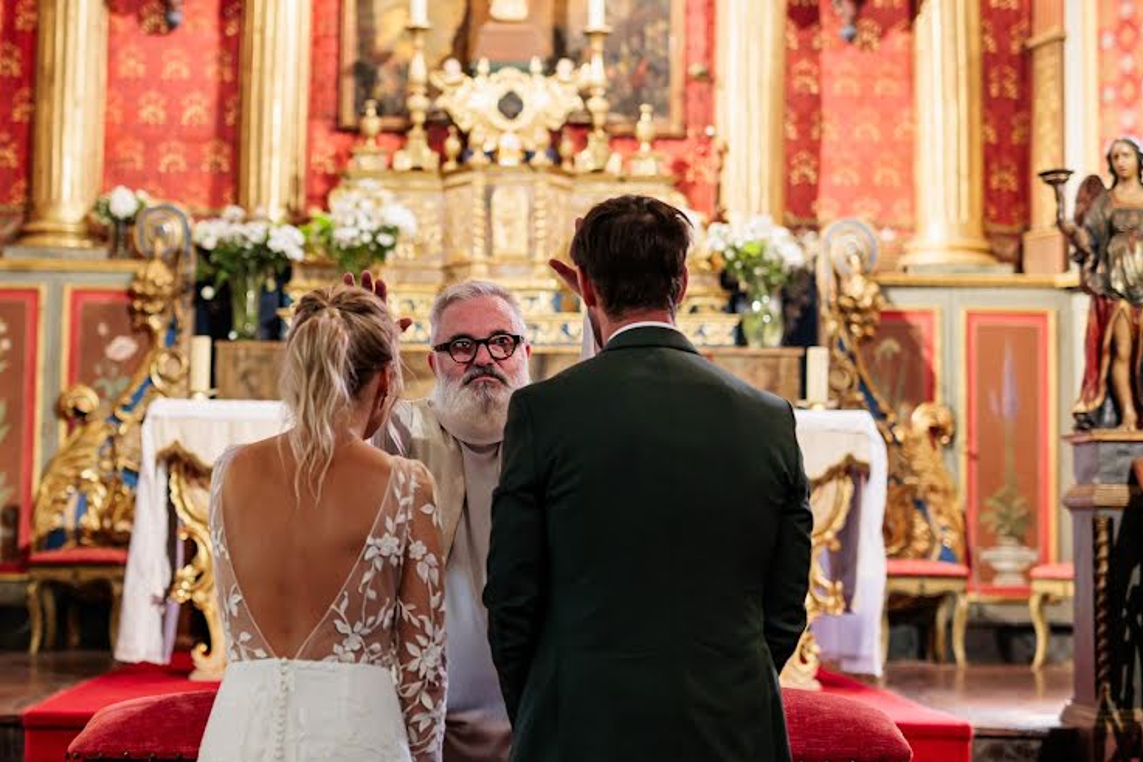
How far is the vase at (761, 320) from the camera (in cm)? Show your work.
Edge pixels: (761, 294), (761, 348)
True size ≈ 25.8 cm
Size in the image = 348 - 294 = 54 px
Focal length ≈ 1610 px
Distance = focal length × true size / size in the image = 1610 × 25.8 / 54 = 769.2 cm
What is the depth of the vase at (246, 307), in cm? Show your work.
Edge pixels: (247, 275), (247, 339)
True size ≈ 30.2 cm
Size in the image = 339 - 275 = 64 px
Distance = focal length × true size / size in the image = 1610 × 30.2 / 64 = 759.7 cm
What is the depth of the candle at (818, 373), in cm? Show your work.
Edge pixels: (818, 346), (817, 407)
True size ≈ 27.3 cm
Size in the image = √((818 - 817)² + (407 - 346)²) = 61 px
Distance = focal length × true size / size in the image = 1610 × 27.3 / 61 = 720.5 cm
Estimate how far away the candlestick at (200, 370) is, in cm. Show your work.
Edge pixels: (200, 335), (200, 397)
True size ≈ 26.9 cm
Size in the image = 397 - 335 = 62 px
Distance = focal length × true size / size in the image = 1610 × 26.9 / 62 = 698.5 cm
